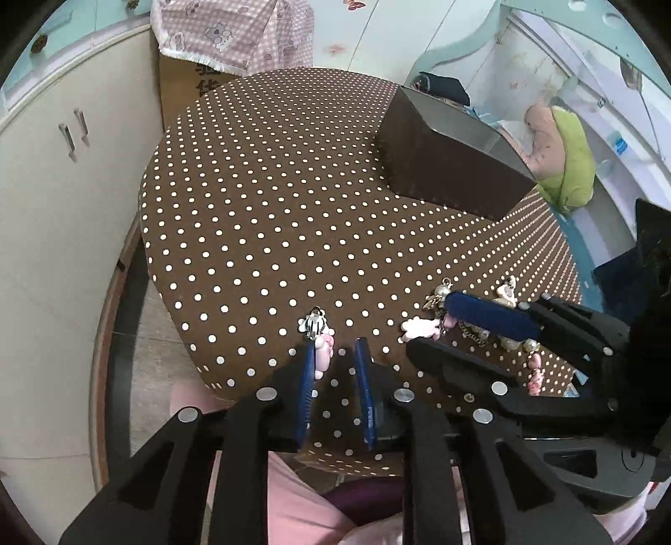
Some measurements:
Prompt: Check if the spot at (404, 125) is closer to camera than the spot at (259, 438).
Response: no

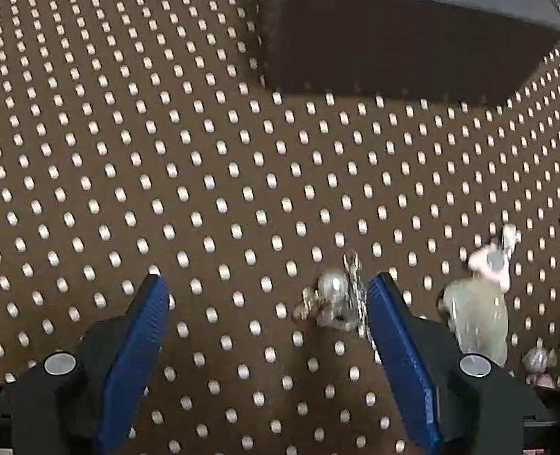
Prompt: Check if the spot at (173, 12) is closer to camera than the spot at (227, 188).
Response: no

